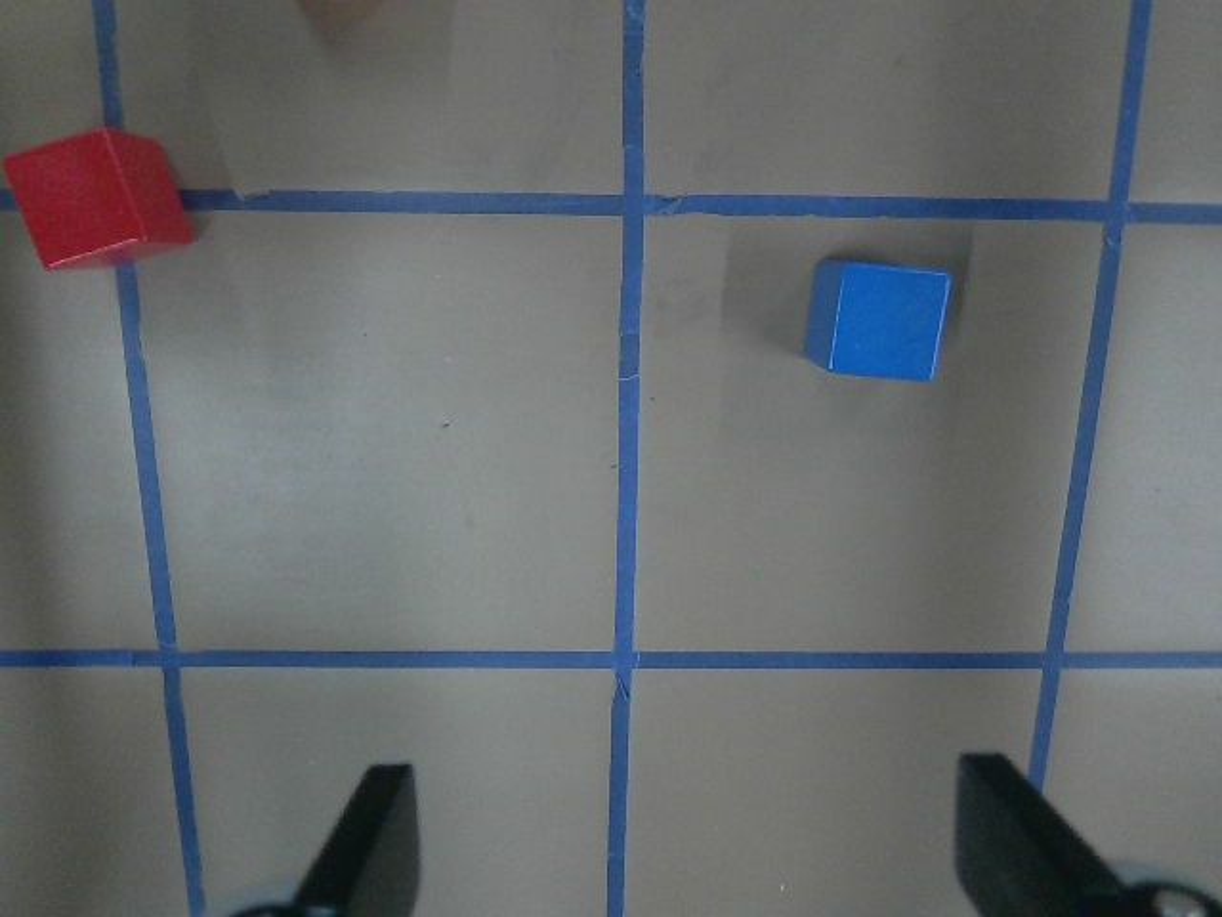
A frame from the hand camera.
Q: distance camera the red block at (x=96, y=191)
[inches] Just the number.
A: 14.8
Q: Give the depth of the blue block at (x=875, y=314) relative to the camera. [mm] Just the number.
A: 397
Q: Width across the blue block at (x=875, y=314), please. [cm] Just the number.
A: 6.3
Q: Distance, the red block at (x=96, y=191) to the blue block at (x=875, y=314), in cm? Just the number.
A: 34.1
